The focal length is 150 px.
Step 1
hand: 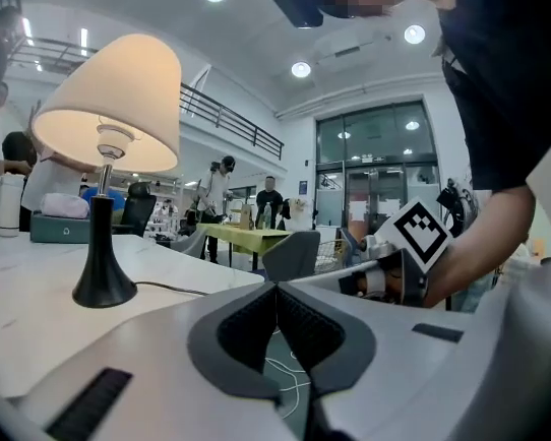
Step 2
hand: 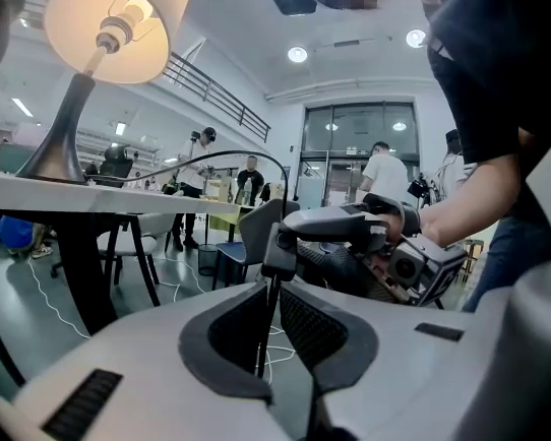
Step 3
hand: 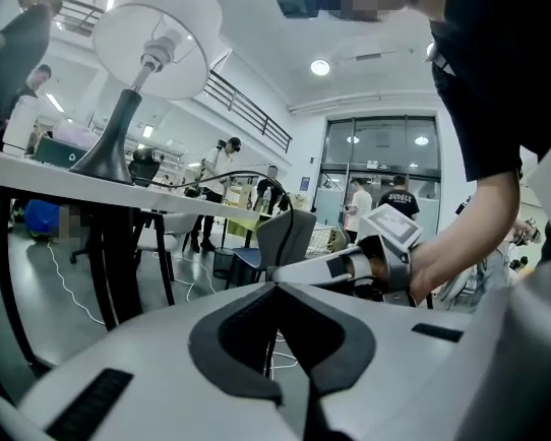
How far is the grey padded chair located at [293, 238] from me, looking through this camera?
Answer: Somewhere near 3.1 ft.
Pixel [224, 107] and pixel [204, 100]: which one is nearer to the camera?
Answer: Pixel [204, 100] is nearer the lens.
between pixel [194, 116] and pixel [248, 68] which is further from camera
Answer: Pixel [248, 68] is the farther one.
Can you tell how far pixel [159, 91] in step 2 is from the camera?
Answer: 5.8 ft, roughly.
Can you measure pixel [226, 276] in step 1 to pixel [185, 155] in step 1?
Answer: About 13.6 ft, straight-line.
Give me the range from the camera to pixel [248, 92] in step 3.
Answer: That's 11.0 ft.
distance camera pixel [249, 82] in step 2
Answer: 12.0 ft.
